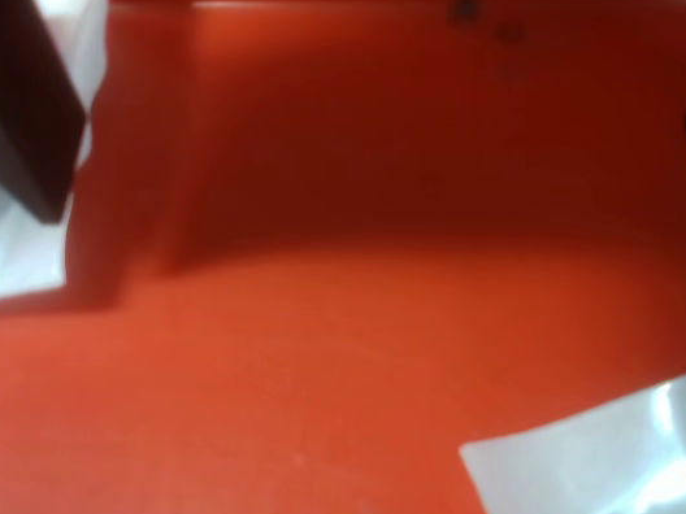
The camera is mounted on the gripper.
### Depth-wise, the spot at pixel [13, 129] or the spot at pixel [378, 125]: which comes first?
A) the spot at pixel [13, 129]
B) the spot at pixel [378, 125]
A

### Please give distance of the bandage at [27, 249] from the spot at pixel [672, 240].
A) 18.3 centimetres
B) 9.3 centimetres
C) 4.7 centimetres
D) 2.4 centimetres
B

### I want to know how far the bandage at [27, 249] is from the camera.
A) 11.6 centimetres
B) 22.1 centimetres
A

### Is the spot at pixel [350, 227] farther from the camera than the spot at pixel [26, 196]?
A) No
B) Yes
B

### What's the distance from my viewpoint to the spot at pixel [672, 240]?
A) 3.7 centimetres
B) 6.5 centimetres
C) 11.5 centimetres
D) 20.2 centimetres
C

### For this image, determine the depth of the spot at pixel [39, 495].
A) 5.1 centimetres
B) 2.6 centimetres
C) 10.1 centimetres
C

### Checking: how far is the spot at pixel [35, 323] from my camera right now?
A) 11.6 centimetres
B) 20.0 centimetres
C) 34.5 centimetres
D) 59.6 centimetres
A

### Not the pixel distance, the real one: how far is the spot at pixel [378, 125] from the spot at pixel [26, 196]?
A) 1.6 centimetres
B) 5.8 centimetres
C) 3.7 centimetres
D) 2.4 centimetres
B

